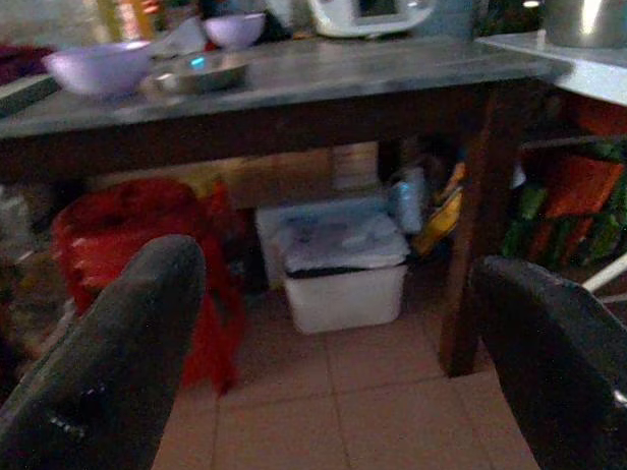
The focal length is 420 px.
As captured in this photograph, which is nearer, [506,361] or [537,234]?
[506,361]

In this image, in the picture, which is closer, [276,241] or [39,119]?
[39,119]

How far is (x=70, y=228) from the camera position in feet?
2.752

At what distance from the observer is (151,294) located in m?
0.072

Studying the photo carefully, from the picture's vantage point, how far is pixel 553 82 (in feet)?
2.142

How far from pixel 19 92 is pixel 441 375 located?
1.026m

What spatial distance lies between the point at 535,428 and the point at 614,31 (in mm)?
777

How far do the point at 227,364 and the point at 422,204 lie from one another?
26.49 inches

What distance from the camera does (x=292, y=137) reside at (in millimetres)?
614

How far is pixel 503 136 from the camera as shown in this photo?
668 millimetres

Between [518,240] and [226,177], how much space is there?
33.48 inches

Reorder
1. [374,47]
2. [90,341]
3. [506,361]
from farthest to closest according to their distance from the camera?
[374,47] → [506,361] → [90,341]

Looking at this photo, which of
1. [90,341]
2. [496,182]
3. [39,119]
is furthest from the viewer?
[496,182]

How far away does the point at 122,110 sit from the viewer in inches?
21.97

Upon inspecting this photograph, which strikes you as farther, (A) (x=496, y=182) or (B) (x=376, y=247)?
(B) (x=376, y=247)

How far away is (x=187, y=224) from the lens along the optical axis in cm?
86.9

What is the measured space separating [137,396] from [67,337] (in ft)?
0.047

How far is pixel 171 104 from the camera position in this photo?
22.09 inches

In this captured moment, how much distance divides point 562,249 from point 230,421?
1055 millimetres

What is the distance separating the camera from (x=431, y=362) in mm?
1058

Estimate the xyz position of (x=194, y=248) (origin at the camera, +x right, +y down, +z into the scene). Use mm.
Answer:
(-27, 3, 94)

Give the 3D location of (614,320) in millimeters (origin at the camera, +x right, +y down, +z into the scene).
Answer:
(50, 14, 69)

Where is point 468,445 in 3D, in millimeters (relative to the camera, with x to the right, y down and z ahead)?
(329, 446, 872)
